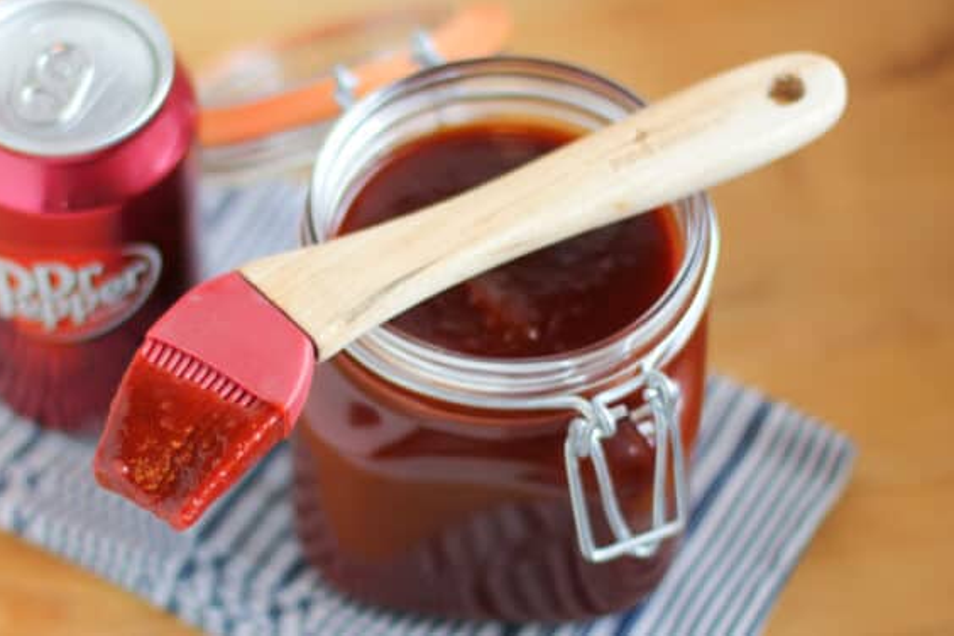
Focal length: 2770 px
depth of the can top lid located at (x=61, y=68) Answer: Approx. 67.7 cm
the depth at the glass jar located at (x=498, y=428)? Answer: Approx. 62.7 cm
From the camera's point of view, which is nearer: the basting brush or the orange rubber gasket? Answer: The basting brush
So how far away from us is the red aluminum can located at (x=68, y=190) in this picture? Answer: Approx. 66.4 cm
